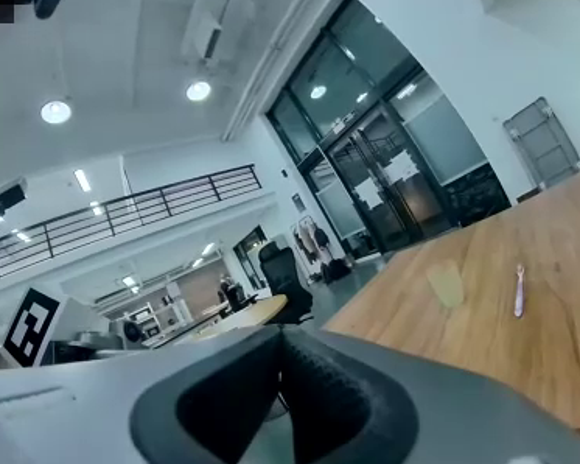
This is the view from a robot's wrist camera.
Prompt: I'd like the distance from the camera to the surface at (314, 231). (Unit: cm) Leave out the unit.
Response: 497.2

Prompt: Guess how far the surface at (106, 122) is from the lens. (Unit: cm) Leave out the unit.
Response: 415.0

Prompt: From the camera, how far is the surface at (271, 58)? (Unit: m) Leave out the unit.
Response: 3.961

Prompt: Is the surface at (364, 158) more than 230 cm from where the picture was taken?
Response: Yes.

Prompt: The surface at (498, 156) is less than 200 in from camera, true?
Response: Yes.

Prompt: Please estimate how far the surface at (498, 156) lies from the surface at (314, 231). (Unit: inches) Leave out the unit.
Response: 138.8

